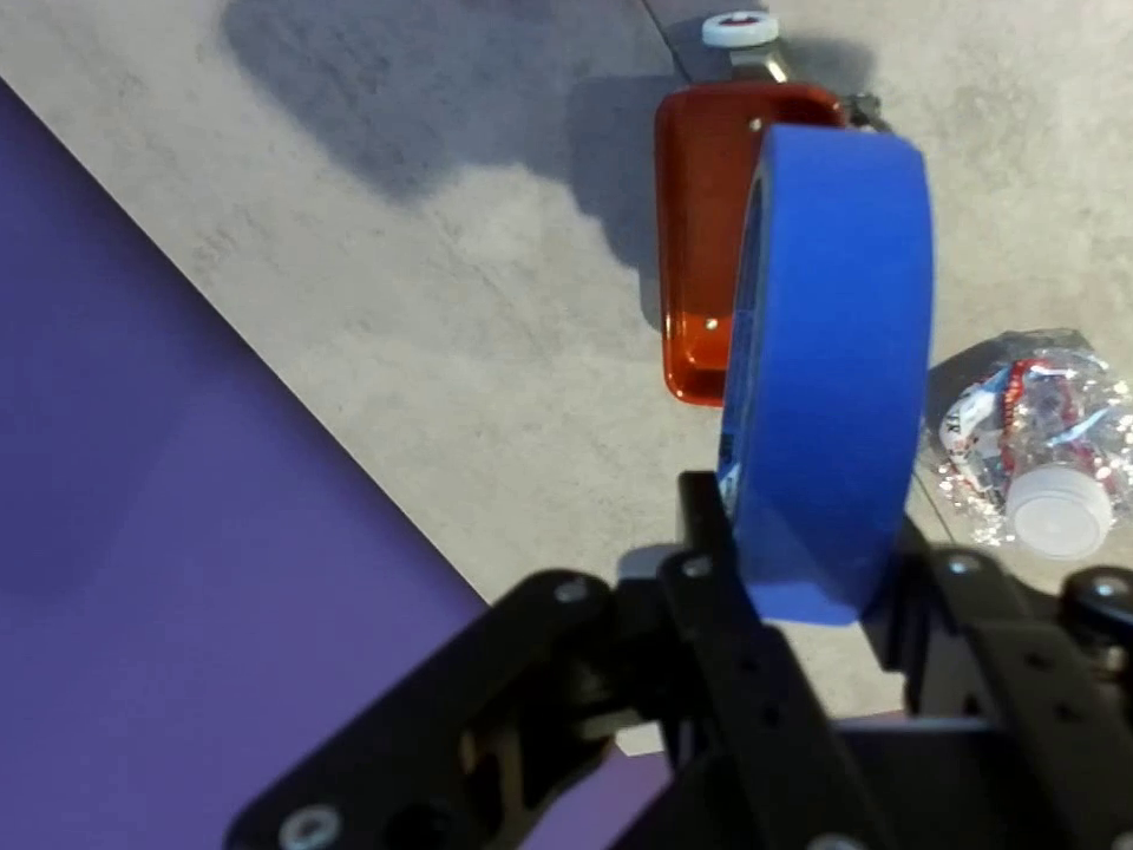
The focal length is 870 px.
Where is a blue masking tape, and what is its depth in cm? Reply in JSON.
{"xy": [825, 381], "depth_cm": 13.3}
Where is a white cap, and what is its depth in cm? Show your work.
Position in the image: (1056, 497)
Edge pixels: (1037, 553), (1078, 470)
Size in pixels = sqrt((1078 - 1037)**2 + (553 - 470)**2) = 93 px
Physical size ~ 2.8 cm
Depth = focal length * physical size / size in pixels = 870 * 2.8 / 93 = 26.2 cm
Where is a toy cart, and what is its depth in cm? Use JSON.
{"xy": [715, 116], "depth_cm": 22.8}
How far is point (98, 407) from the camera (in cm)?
34.9
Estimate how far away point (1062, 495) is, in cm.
25.5
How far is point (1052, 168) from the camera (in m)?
0.253
